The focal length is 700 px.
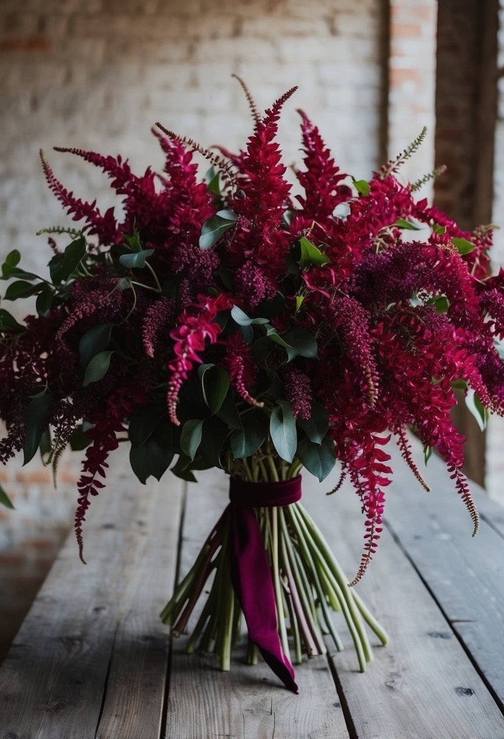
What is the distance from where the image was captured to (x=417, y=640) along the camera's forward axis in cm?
114

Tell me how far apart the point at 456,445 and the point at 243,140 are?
290 centimetres

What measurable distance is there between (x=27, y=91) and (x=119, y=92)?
1.42ft

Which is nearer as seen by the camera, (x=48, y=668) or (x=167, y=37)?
(x=48, y=668)

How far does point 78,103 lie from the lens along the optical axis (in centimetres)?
334

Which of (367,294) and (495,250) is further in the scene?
(495,250)

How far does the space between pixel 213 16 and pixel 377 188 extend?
9.56 ft

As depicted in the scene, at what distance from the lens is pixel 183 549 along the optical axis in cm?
155

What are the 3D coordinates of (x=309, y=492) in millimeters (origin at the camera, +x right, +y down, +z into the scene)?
(163, 351, 2002)

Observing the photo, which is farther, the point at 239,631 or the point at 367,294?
the point at 239,631

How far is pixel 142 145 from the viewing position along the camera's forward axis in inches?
133

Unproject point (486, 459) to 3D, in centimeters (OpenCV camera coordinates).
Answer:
(108, 41, 325)

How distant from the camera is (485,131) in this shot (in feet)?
11.0

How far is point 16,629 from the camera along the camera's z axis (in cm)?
318

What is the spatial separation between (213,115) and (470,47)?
1348 mm

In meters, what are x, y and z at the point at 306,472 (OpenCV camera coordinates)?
(0.18, 0.33, 2.28)

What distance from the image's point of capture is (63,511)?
349cm

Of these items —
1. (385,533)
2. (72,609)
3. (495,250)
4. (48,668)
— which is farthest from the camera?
(495,250)

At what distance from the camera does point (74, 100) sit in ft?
10.9

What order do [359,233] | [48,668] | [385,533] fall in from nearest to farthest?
[359,233] → [48,668] → [385,533]

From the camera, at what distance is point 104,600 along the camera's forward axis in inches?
50.6

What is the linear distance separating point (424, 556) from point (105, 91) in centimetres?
274

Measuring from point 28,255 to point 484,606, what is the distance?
279 cm
